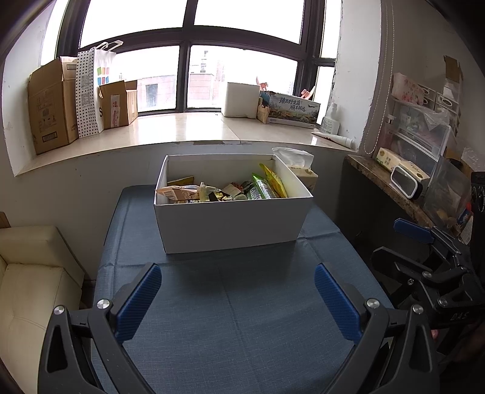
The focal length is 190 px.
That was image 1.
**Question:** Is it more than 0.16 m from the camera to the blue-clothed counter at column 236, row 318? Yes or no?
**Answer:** Yes

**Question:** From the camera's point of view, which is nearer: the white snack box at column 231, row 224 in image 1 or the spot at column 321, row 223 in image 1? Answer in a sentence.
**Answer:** The white snack box at column 231, row 224 in image 1 is closer.

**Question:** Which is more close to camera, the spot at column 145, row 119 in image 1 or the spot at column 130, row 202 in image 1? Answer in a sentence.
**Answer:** The spot at column 130, row 202 in image 1 is nearer.

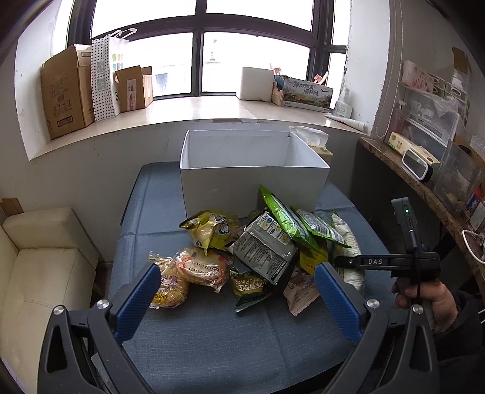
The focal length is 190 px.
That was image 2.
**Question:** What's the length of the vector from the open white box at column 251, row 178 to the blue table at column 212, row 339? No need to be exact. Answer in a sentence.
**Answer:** The distance is about 0.26 m.

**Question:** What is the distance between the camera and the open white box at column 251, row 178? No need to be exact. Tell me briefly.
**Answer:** About 0.32 m.

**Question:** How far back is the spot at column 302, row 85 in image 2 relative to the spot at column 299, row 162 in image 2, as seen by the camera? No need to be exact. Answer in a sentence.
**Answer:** The gap is 0.27 m.

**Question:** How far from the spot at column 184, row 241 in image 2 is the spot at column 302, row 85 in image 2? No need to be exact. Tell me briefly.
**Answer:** Close to 0.88 m.

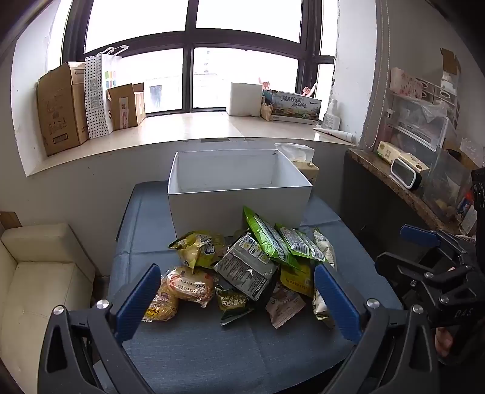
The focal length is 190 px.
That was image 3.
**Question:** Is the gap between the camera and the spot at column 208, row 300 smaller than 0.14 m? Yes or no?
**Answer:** No

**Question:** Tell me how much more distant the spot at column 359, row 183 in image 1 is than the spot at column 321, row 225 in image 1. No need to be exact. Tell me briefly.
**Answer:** By about 0.35 m.

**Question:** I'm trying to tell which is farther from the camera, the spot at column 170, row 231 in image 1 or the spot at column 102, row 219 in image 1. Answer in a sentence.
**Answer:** The spot at column 102, row 219 in image 1 is deeper.

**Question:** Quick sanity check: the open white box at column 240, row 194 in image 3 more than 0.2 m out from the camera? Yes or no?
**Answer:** Yes

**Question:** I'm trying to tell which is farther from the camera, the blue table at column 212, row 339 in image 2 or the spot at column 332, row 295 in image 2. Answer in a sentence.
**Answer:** It would be the blue table at column 212, row 339 in image 2.

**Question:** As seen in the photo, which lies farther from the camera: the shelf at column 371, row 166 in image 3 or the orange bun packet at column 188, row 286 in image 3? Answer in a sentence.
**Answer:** The shelf is the farther one.

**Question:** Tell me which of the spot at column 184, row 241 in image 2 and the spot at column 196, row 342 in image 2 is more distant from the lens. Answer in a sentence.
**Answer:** The more distant is the spot at column 184, row 241 in image 2.

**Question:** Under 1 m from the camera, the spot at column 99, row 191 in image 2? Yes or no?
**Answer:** Yes

